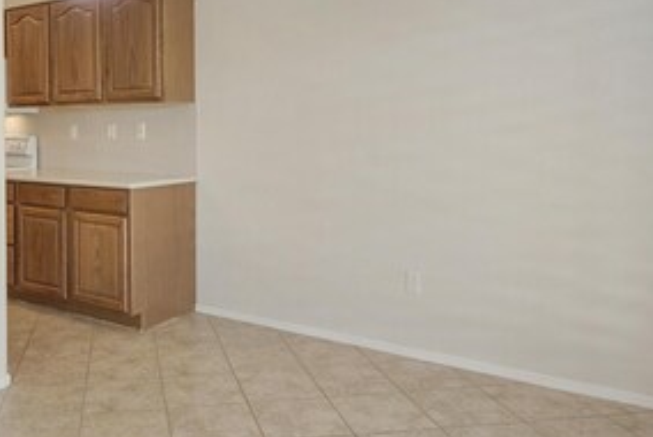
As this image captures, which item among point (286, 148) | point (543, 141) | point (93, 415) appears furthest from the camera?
point (286, 148)

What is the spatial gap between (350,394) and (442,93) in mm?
1549

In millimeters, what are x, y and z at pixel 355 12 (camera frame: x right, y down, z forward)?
(142, -1151, 3541)

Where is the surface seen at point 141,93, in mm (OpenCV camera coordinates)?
(-1180, -796, 3858)

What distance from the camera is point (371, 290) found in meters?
3.72

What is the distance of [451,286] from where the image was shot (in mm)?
3513

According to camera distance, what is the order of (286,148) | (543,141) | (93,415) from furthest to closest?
(286,148) → (543,141) → (93,415)

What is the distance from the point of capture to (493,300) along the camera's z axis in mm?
3436

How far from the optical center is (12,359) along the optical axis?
322 centimetres

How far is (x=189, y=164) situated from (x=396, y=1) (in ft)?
5.53

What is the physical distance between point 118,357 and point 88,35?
2.15m

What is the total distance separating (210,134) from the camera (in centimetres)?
409

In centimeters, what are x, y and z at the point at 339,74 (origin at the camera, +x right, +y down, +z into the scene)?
(5, -82, 363)

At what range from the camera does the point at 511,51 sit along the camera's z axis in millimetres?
3224

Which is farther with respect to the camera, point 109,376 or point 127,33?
point 127,33

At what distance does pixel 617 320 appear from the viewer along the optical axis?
3.20m

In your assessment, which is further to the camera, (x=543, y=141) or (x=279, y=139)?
(x=279, y=139)

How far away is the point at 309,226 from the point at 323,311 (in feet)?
1.63

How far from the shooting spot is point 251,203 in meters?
4.01

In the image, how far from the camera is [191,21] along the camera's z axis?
402 cm

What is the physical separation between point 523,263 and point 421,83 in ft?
3.30

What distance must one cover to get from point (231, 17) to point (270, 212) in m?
1.26
